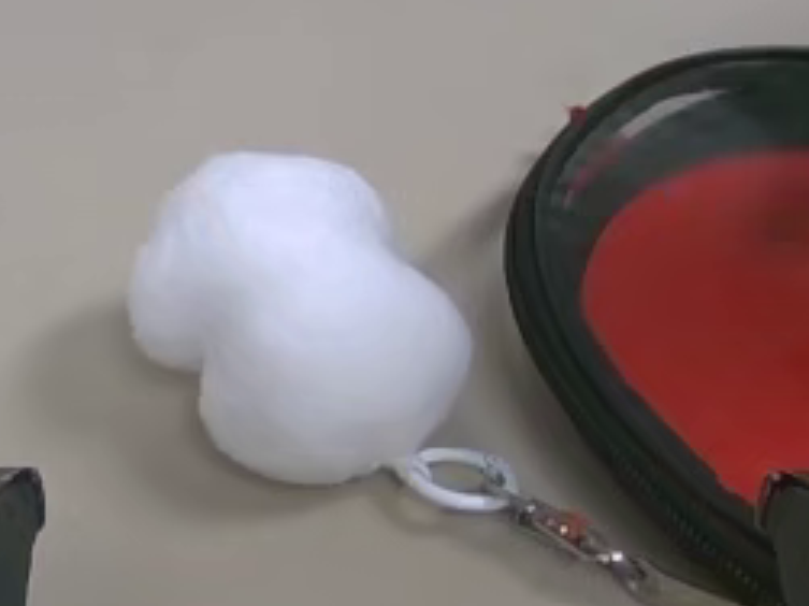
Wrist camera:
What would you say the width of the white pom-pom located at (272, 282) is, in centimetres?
Around 4.2 cm.
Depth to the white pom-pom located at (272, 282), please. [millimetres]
Around 212 mm.
